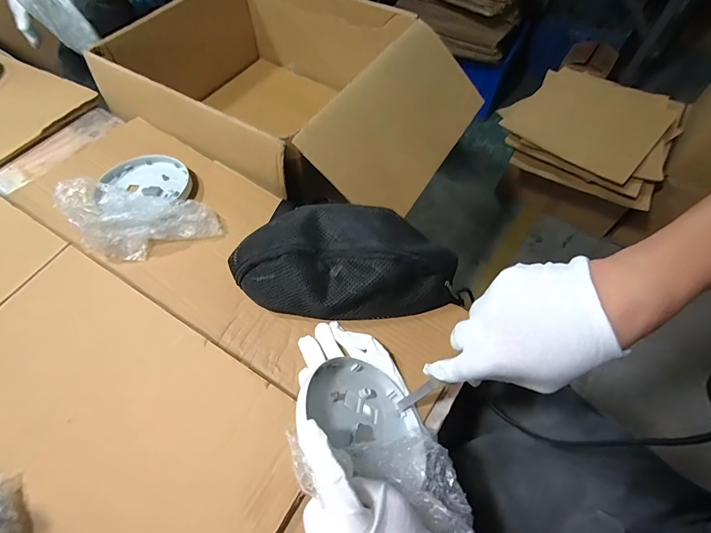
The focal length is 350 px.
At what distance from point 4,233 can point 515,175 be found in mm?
1365

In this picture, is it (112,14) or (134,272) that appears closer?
(134,272)

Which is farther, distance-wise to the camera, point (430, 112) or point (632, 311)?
point (430, 112)

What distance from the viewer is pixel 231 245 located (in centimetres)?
49.1

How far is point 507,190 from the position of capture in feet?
4.425

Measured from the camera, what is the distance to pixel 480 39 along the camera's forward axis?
130.6 centimetres

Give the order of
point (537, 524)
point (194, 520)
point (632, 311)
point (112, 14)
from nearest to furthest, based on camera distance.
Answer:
point (632, 311), point (194, 520), point (537, 524), point (112, 14)

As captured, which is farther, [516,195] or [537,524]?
[516,195]

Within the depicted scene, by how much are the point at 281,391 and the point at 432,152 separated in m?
0.559

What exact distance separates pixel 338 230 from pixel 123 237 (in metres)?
0.282

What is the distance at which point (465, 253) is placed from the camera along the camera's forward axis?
4.378 feet

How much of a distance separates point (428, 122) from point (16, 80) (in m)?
0.806

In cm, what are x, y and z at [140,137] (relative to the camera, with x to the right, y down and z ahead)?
(-36.8, -22.2, 60.4)

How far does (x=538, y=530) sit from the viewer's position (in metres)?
0.380

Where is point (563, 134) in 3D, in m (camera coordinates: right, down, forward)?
(0.720, -0.456, 1.221)

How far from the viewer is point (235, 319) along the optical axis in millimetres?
438

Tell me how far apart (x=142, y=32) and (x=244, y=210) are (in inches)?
18.02

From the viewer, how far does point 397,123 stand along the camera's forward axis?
68.2cm

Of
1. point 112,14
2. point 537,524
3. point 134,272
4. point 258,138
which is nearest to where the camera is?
point 537,524

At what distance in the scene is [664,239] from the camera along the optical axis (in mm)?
260

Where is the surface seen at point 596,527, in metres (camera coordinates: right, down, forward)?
(0.238, 0.258, 0.348)

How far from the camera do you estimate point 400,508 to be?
25.0cm

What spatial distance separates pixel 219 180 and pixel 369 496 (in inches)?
19.39
